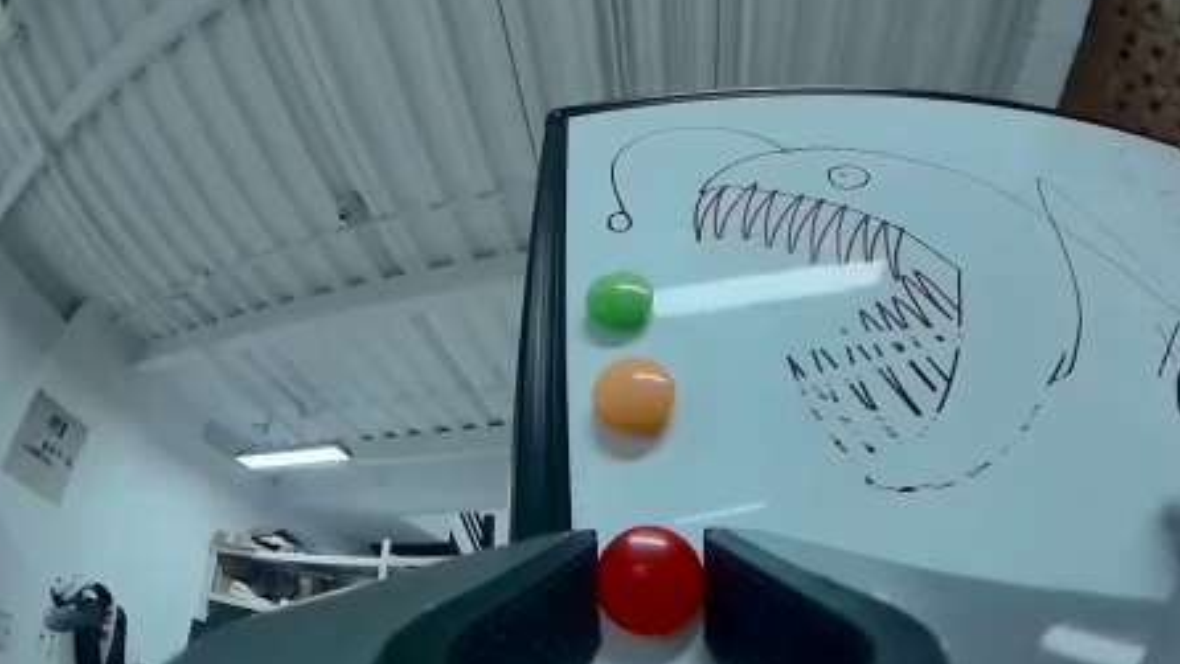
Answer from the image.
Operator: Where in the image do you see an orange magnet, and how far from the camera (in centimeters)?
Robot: (636, 398), 14 centimeters
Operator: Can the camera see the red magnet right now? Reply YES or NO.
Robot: YES
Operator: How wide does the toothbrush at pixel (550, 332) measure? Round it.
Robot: I can't tell, because I don't see any toothbrush.
